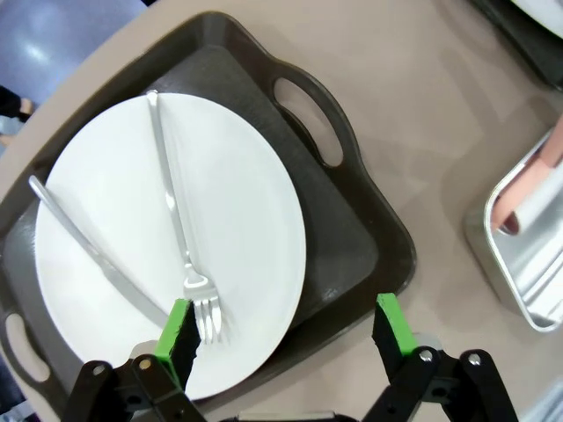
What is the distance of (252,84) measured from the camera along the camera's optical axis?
0.837 ft

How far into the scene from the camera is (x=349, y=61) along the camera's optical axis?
253mm

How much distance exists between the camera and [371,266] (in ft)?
0.78

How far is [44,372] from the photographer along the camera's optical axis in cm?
26.0

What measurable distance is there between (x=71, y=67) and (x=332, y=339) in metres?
1.69

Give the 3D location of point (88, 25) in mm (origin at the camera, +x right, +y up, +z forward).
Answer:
(-995, 986, 1224)

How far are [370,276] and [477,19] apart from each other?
0.29 m

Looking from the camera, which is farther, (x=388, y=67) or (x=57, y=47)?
(x=57, y=47)

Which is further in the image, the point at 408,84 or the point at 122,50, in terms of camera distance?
the point at 122,50

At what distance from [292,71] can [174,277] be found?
0.18 metres

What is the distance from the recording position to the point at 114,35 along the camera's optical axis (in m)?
0.28

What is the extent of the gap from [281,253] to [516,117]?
0.26m

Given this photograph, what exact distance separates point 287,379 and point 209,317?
8.3 centimetres

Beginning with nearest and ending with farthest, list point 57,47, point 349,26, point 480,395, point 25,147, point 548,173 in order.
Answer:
point 480,395 → point 548,173 → point 349,26 → point 25,147 → point 57,47

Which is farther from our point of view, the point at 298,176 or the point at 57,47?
the point at 57,47

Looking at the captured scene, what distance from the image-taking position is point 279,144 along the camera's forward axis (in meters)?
0.25

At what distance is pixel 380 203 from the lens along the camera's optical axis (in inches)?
8.59

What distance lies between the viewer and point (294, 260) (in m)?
0.22

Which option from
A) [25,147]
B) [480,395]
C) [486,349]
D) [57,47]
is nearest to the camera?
[480,395]

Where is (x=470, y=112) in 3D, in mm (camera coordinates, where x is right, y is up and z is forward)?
(169, 92, 241)

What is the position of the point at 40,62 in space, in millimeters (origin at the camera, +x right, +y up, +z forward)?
(-1326, 842, 1248)

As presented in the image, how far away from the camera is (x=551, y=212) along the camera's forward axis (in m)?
0.23

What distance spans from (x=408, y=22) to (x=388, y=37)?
0.03m
